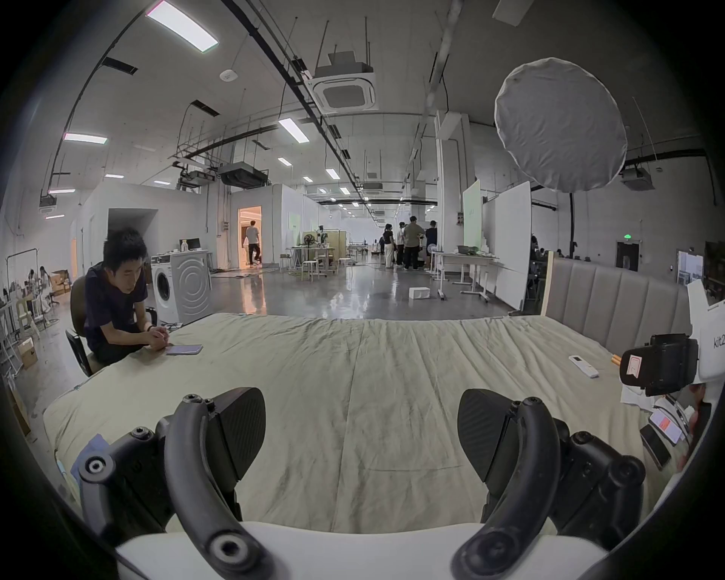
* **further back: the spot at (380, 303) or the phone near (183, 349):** The spot at (380, 303).
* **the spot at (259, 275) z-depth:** 5.86 m.
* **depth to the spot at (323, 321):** 1.01 m.
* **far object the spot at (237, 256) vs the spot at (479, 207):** The spot at (237, 256).
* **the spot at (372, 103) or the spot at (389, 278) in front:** The spot at (372, 103).
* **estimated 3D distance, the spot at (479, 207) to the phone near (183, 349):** 4.46 m.
